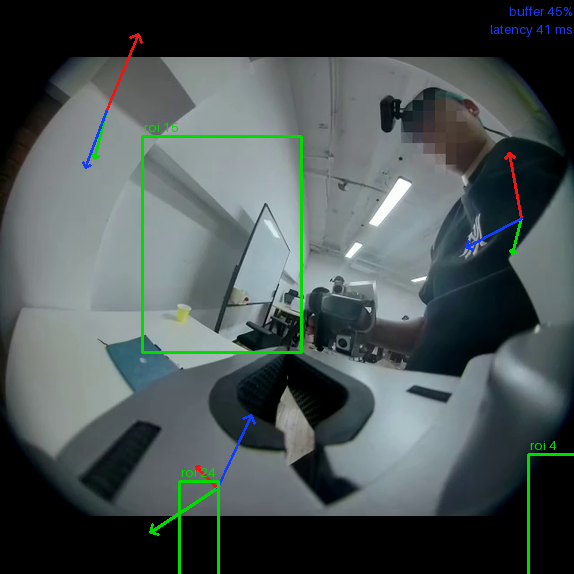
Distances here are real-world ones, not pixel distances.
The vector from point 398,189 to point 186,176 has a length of 2115 mm.
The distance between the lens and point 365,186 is 1678 mm.
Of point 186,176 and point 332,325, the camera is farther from point 186,176.
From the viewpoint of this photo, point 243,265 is 976 mm away.
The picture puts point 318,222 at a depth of 3320 mm.
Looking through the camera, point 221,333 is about 1477 mm away.
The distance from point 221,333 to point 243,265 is 998 mm.
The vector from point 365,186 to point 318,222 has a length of 1695 mm.
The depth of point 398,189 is 1188 mm.
